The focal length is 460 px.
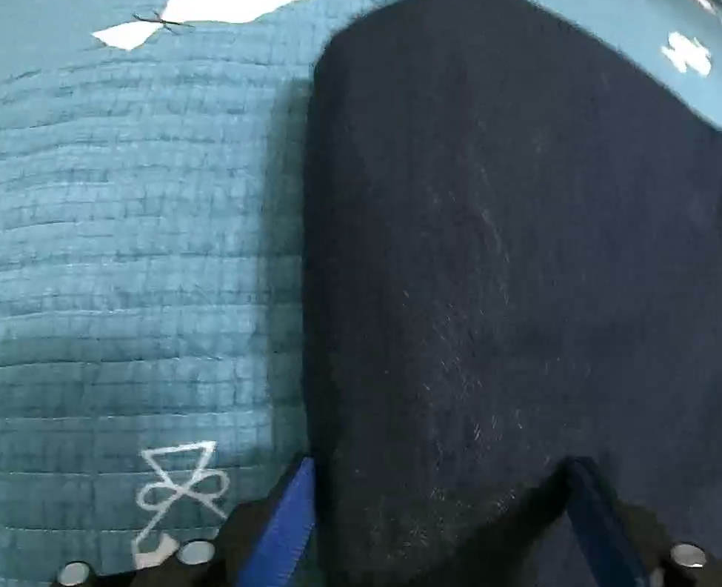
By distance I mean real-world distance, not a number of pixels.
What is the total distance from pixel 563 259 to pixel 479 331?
0.140 ft

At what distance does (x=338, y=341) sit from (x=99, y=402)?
8.3cm

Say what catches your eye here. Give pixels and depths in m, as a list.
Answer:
- folded navy garment (517, 286): 0.133 m
- teal bedspread (75, 227): 0.146 m

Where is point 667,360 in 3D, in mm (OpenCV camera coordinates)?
(121, 24, 149)

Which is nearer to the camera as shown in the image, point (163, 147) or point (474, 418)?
point (474, 418)

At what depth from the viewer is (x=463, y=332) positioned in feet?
0.41

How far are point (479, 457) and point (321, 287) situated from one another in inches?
2.64

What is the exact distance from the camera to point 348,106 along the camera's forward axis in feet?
0.47

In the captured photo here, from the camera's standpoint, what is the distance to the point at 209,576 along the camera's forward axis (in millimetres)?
66

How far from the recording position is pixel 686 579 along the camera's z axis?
2.02 inches

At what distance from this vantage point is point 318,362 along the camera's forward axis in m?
0.13

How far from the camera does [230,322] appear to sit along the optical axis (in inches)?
5.82

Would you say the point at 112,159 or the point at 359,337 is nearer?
the point at 359,337

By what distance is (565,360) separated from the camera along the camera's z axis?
0.435 feet

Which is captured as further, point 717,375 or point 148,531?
point 717,375

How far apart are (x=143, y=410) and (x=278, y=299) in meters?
0.06

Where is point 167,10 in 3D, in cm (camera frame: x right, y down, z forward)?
(-11.4, -15.8, 20.0)

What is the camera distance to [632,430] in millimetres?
135
